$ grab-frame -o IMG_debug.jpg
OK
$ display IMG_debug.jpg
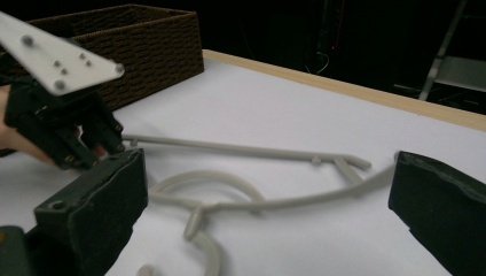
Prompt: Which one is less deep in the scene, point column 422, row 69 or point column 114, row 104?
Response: Point column 114, row 104 is closest.

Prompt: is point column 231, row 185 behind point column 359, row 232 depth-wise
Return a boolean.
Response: True

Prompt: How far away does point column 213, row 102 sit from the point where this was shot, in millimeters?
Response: Roughly 437 millimeters from the viewpoint.

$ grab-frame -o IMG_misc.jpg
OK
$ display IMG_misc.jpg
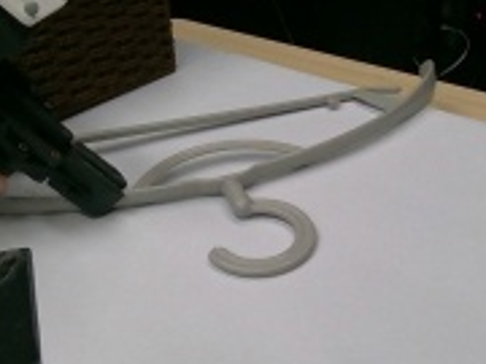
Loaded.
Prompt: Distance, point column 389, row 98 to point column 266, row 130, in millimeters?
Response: 114 millimeters or so.

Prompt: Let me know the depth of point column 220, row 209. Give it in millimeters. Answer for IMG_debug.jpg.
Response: It's roughly 254 millimeters from the lens.

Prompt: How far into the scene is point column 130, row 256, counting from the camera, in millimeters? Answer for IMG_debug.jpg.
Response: Approximately 219 millimeters.

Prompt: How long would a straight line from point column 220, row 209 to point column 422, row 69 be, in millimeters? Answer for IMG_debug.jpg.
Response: Around 1789 millimeters.

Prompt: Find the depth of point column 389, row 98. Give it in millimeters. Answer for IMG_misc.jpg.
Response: Estimated at 492 millimeters.

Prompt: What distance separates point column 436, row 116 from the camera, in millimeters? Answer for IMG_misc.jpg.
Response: 454 millimeters or so.

